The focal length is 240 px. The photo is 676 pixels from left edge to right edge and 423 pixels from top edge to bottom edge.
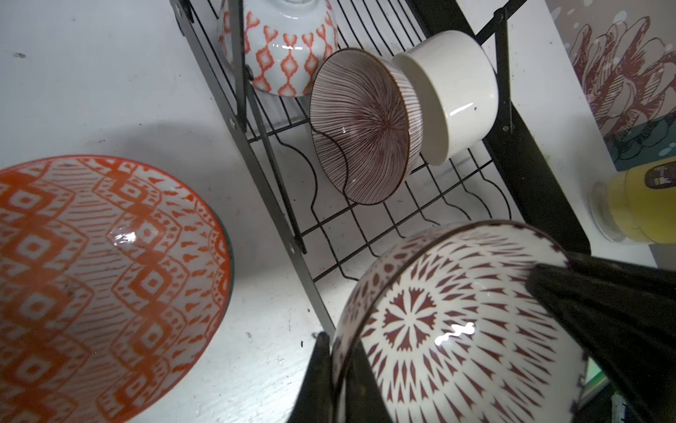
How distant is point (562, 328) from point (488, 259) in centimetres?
4.0

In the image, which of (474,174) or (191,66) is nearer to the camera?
(191,66)

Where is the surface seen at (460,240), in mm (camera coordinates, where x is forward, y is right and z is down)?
(114, 59, 15)

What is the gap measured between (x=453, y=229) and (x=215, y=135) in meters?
0.221

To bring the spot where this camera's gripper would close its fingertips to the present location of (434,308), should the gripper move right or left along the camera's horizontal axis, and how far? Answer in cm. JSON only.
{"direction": "right", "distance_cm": 5.5}

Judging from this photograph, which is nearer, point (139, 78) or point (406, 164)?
point (406, 164)

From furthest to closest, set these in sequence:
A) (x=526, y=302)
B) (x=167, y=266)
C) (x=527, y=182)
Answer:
(x=527, y=182) → (x=167, y=266) → (x=526, y=302)

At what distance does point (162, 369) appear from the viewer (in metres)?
0.122

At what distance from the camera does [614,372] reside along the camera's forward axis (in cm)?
8.4

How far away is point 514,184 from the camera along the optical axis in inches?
11.63

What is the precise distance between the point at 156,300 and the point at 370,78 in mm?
219

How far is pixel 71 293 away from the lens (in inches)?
5.33

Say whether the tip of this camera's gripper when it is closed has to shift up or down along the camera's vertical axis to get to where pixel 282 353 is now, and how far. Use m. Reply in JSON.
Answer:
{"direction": "down", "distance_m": 0.066}

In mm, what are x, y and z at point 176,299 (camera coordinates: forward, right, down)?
(153, -104, 56)

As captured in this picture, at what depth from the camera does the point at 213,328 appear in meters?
0.125

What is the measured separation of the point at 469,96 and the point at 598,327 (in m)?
0.160

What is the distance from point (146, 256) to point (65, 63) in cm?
18.1

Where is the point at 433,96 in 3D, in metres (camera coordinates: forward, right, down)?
(0.188, 0.077, -0.081)

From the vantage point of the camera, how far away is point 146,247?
0.510ft

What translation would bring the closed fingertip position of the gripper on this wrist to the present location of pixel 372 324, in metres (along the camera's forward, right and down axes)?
(0.027, 0.019, 0.005)

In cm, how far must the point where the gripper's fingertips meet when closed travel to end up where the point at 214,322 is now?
7.1

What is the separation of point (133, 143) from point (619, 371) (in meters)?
0.314

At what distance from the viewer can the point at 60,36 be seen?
0.201 metres

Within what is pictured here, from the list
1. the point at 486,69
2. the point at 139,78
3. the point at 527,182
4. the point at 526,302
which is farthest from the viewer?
the point at 527,182

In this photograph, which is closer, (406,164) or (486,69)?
(406,164)

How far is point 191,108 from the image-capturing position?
222mm

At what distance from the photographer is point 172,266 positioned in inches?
6.22
